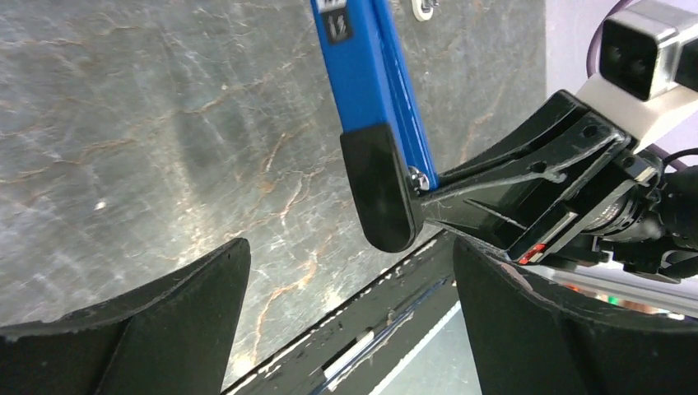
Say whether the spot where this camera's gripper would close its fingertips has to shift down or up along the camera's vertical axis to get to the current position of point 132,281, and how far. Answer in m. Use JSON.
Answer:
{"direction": "down", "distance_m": 0.032}

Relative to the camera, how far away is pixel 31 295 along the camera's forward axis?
0.183m

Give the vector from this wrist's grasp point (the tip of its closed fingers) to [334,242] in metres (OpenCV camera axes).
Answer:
(-0.017, 0.022, 0.180)

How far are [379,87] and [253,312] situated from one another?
0.202 m

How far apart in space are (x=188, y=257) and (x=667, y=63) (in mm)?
299

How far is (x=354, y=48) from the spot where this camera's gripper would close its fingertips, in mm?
87

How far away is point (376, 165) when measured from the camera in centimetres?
16.6

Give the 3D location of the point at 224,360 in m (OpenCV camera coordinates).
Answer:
(-0.043, 0.054, 0.118)

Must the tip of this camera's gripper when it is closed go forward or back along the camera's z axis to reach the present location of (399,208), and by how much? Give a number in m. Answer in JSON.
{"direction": "forward", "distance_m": 0.019}

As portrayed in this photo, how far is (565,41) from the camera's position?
646mm

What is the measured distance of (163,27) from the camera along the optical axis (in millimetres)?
212

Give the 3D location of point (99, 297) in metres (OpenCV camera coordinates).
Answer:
(-0.148, 0.057, 0.204)

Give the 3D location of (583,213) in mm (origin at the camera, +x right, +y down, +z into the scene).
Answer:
(140, 9, 216)

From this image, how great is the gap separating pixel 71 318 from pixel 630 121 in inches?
10.41

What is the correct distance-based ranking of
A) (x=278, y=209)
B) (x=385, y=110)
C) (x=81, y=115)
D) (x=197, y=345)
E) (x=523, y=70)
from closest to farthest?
(x=197, y=345), (x=385, y=110), (x=81, y=115), (x=278, y=209), (x=523, y=70)

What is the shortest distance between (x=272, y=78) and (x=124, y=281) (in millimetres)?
169

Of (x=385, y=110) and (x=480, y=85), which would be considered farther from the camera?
(x=480, y=85)

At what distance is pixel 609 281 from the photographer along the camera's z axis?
0.633 metres

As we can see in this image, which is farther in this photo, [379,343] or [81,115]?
[379,343]

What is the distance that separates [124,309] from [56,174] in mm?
158

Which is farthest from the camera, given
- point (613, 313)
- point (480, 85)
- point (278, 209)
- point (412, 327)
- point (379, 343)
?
point (480, 85)

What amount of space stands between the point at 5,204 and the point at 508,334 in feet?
0.748

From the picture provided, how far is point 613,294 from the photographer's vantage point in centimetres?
62.8

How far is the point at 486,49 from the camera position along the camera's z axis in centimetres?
49.4

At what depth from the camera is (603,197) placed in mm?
208

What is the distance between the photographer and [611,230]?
24.9 centimetres

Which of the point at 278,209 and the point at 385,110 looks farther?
the point at 278,209
